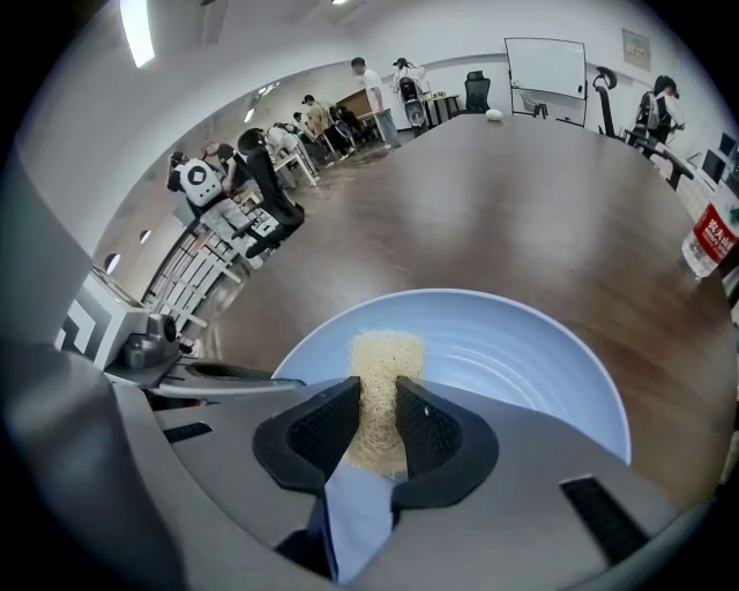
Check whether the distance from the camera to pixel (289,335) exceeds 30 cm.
No.

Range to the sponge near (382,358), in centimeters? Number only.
11.3

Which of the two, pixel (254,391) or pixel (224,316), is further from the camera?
pixel (224,316)

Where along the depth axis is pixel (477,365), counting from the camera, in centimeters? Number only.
10.0

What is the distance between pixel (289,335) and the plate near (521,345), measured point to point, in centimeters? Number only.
21.9

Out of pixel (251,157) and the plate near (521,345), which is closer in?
plate near (521,345)

